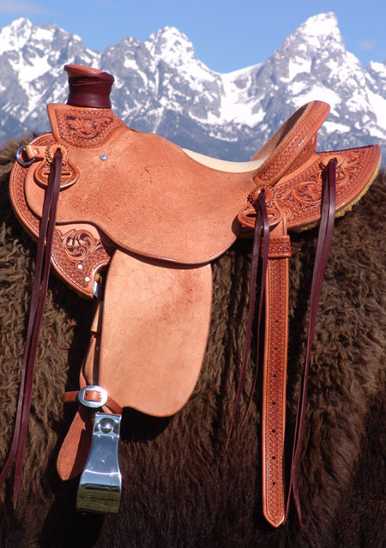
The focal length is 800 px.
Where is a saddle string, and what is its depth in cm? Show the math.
Position in the image: (311, 325)
Edges: (286, 518), (334, 158)
Apparent span = sqrt((334 - 286)**2 + (518 - 158)**2) = 363 px
Physical span ~ 67.0 cm
Depth = focal length * physical span / apparent span = 800 * 67.0 / 363 = 147.7 cm
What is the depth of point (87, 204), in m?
1.50
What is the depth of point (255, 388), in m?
1.53
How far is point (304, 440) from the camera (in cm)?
151.5
